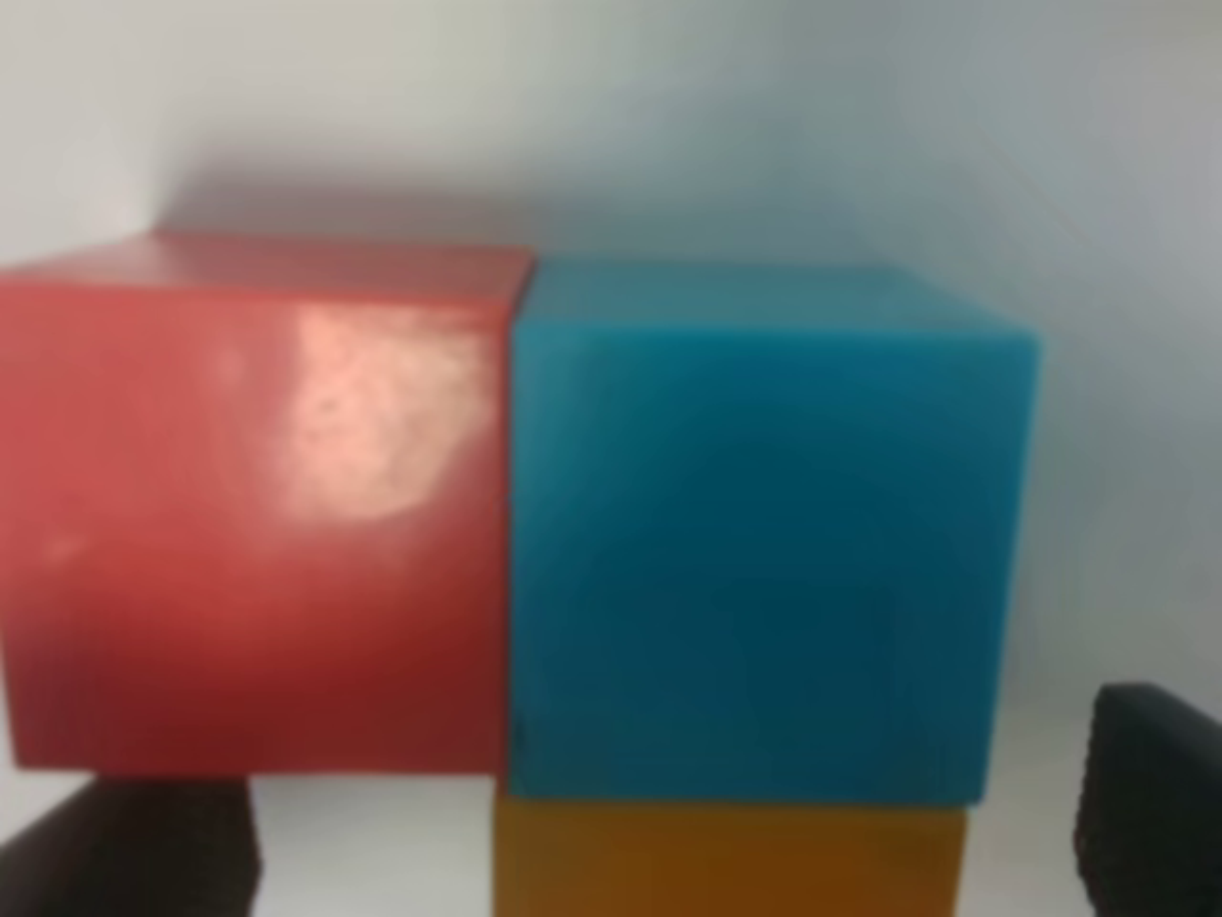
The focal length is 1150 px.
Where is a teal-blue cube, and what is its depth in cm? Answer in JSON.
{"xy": [755, 537], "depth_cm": 9.4}
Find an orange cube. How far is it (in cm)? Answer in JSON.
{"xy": [726, 862], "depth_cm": 10.5}
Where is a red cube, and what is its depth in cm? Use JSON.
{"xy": [258, 505], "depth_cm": 9.5}
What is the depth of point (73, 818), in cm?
9.4
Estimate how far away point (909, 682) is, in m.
0.10
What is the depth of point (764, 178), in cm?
12.4
